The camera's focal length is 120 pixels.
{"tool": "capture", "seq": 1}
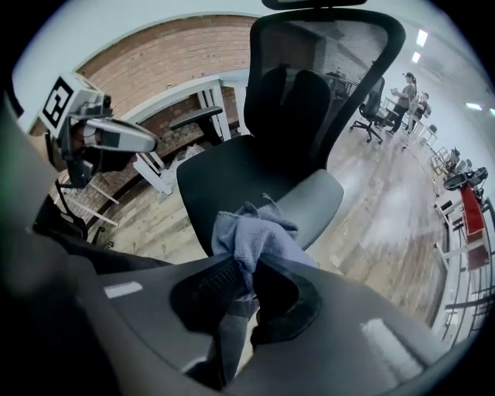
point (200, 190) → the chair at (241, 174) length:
174 mm.
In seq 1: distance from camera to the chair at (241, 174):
459 mm.
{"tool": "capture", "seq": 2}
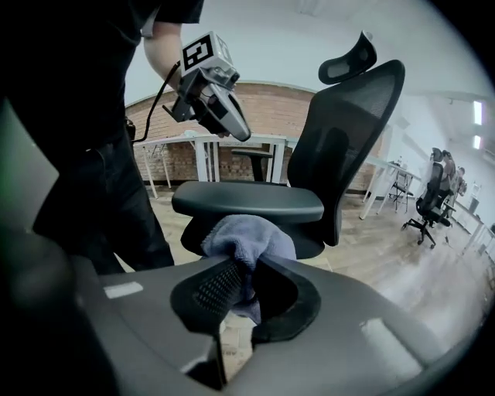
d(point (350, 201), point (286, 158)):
1264 mm.
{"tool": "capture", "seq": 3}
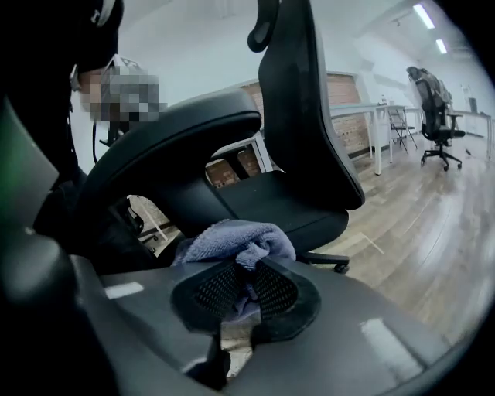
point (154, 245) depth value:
1374 mm.
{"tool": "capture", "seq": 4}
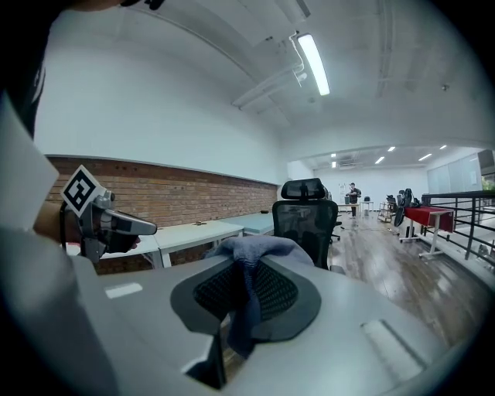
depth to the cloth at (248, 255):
88 mm.
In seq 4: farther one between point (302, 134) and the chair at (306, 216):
Point (302, 134).
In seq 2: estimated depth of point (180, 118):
192 mm.
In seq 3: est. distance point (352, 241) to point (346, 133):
1846 mm.
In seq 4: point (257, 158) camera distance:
2345 mm.
